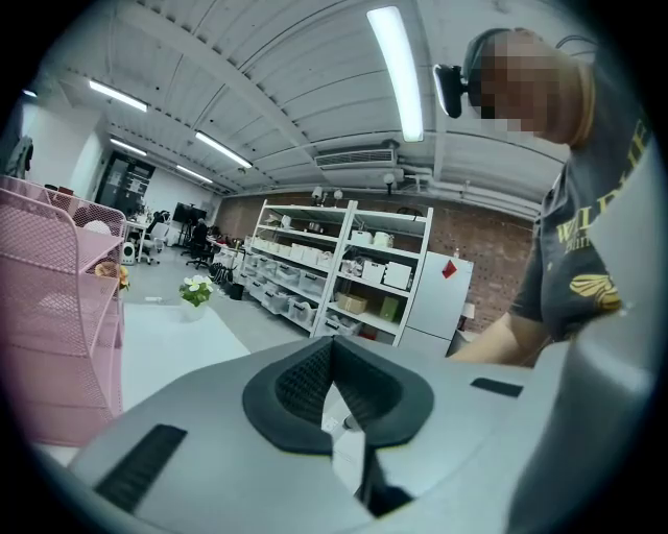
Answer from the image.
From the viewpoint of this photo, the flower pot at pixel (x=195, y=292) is 40 cm away.
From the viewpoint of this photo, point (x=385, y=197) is 250 cm away.
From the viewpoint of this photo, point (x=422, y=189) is 202 cm away.
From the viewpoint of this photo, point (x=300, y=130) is 191 cm away.
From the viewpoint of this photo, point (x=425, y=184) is 196 cm away.
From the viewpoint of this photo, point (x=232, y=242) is 413 cm away.
